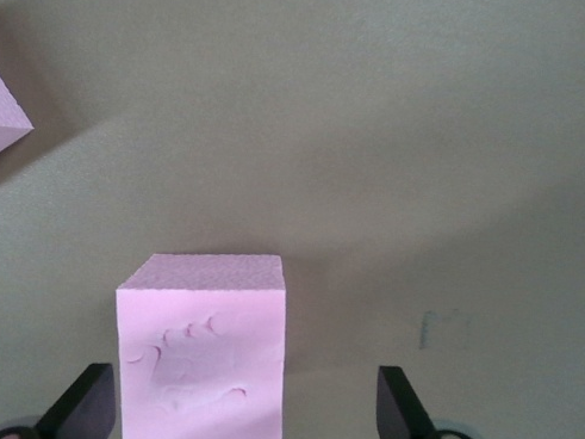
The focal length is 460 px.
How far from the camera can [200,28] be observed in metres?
0.203

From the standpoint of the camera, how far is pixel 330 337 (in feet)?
0.746

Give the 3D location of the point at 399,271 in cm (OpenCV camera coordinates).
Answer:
(5.2, 2.5, 22.6)

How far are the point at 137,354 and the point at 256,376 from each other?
4.3 cm

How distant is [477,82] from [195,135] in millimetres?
132

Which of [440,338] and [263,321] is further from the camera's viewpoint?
[440,338]

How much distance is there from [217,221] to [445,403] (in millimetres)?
148

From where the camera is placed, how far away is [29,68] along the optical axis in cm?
20.1

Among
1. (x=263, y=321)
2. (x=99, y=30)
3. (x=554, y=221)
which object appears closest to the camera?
(x=263, y=321)

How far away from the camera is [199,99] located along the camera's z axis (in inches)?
8.18

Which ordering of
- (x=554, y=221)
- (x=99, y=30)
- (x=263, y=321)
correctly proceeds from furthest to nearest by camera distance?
(x=554, y=221)
(x=99, y=30)
(x=263, y=321)

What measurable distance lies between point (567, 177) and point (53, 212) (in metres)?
0.244

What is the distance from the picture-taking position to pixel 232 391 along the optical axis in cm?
16.4

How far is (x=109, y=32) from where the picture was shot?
0.660ft

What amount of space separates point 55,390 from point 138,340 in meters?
0.099

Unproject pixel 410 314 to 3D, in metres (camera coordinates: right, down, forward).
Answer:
(0.058, 0.046, 0.229)

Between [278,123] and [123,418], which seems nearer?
[123,418]

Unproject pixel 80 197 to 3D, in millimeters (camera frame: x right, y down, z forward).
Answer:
(-99, -10, 210)

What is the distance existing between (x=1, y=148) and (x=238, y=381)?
14.8cm

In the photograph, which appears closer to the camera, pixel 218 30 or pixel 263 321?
pixel 263 321

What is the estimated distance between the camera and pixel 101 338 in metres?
0.220

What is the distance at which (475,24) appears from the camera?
0.211 m

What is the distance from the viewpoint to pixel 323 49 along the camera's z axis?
0.684ft
